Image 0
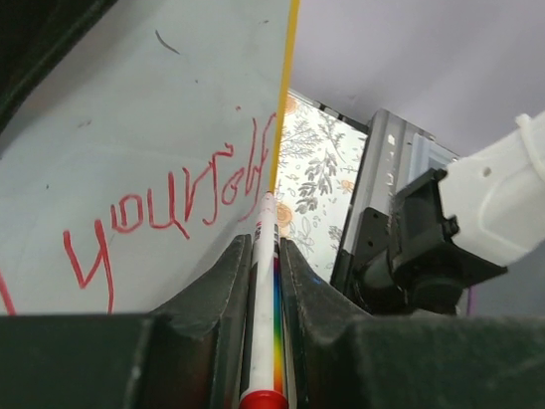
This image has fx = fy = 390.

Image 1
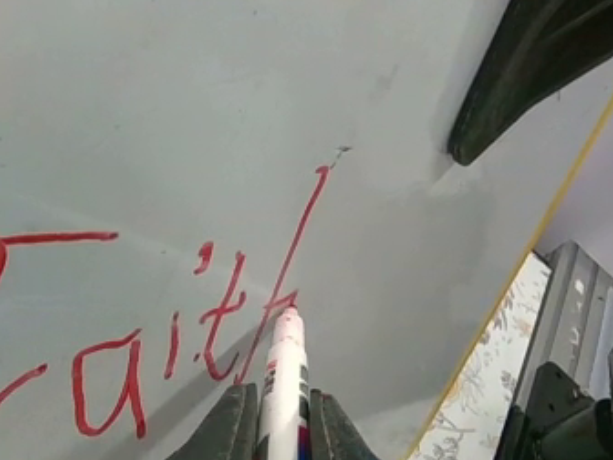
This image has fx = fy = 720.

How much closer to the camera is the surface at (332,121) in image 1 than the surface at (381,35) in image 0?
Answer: 32.8 centimetres
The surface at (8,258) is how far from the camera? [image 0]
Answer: approx. 11.7 centimetres
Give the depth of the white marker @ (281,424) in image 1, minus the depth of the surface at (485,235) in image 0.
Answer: -11.8 centimetres
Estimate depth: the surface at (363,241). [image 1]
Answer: approx. 20.4 centimetres
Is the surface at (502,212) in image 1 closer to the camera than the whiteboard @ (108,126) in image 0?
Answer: no
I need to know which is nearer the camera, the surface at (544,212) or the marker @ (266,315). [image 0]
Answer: the marker @ (266,315)
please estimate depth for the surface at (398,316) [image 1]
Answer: approx. 25.9 centimetres
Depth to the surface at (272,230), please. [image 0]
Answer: approx. 14.9 centimetres
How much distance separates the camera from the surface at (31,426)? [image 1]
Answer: approx. 13.2 centimetres
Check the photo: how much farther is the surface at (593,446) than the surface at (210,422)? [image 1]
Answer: approx. 34.7 centimetres
